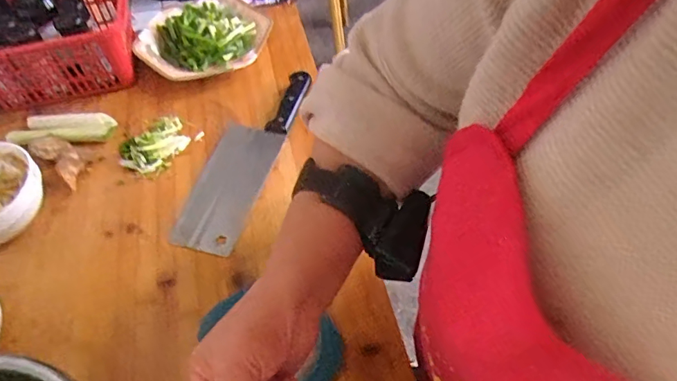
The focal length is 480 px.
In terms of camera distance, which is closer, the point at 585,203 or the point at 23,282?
the point at 585,203

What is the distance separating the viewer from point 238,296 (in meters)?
0.48

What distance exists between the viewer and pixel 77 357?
46.9cm

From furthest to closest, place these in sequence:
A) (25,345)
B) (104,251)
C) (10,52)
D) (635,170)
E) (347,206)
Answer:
1. (10,52)
2. (104,251)
3. (25,345)
4. (347,206)
5. (635,170)

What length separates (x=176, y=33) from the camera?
0.73 m

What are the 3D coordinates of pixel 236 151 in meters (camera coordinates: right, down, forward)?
(-0.133, -0.051, 0.615)

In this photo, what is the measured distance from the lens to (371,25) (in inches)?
14.47

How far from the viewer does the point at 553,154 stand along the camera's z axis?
0.22 meters

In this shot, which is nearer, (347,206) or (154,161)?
(347,206)

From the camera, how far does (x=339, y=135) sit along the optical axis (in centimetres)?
35.4

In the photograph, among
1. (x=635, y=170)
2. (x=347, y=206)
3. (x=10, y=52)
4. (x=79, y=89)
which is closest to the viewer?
(x=635, y=170)

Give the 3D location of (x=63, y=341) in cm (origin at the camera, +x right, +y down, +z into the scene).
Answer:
(-28.1, 15.4, 48.1)

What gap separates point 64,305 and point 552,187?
0.50 meters

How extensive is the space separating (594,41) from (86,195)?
0.57 meters

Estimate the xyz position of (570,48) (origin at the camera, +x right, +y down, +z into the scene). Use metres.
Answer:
(0.098, -0.060, 0.203)

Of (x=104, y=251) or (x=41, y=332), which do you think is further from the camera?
(x=104, y=251)

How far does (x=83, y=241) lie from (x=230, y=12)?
0.45m

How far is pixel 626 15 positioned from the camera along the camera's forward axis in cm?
19.0

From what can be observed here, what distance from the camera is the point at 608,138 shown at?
201mm

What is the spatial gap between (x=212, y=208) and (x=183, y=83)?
233mm

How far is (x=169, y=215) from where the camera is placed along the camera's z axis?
0.57 meters

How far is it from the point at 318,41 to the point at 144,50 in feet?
4.70

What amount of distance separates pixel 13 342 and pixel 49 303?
48mm
